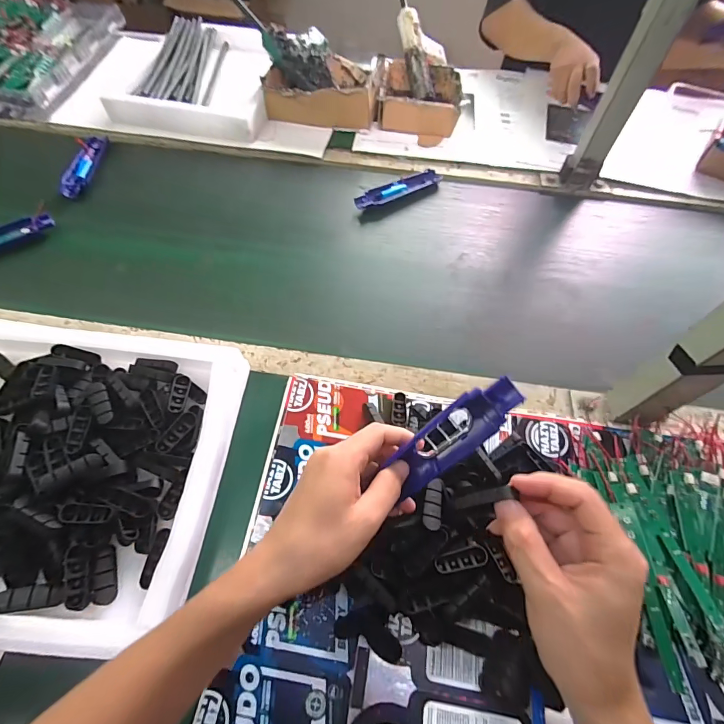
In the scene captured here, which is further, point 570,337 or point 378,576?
point 570,337

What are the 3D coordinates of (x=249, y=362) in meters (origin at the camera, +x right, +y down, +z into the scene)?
(-0.140, 0.001, 0.484)

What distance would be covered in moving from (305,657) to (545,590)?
0.218 meters

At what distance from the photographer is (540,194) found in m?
0.710

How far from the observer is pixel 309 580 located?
247mm

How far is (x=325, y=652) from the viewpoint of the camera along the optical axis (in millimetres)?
331

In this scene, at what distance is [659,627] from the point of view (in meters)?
0.326

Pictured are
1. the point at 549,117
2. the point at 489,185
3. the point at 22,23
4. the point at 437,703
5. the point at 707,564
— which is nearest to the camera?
the point at 437,703

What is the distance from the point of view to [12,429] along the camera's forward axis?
387 mm

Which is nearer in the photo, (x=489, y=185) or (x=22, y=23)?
(x=489, y=185)

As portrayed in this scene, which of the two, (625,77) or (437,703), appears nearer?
(437,703)

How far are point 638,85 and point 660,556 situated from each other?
62.9cm

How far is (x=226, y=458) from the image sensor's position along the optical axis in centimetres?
42.0

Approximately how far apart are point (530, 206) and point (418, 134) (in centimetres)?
26.1

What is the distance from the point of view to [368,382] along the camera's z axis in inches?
18.85

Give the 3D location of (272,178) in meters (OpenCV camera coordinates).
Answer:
(-0.156, -0.321, 0.681)

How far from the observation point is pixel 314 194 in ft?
2.198

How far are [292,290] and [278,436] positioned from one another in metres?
0.270

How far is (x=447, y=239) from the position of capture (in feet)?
2.083

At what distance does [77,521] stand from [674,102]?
1.352m

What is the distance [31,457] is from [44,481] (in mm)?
39

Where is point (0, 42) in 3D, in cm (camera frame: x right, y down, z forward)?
(-80.2, -71.0, 86.5)

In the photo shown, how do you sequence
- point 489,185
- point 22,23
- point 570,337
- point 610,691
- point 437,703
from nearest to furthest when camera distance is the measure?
point 610,691, point 437,703, point 570,337, point 489,185, point 22,23
